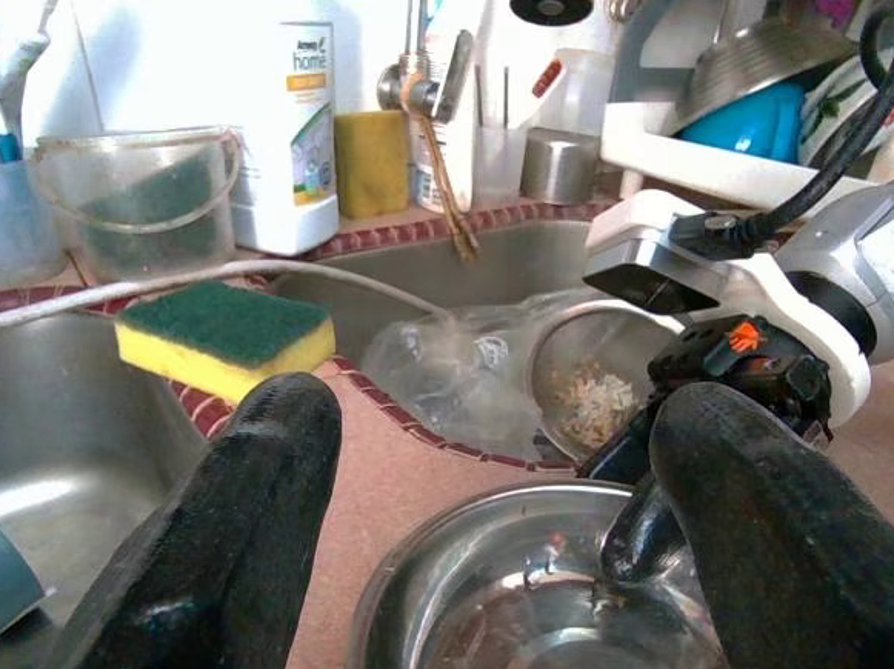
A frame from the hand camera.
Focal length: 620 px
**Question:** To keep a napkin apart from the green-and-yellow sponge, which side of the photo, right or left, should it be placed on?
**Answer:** right

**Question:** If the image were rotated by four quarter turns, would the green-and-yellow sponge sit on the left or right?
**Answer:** left

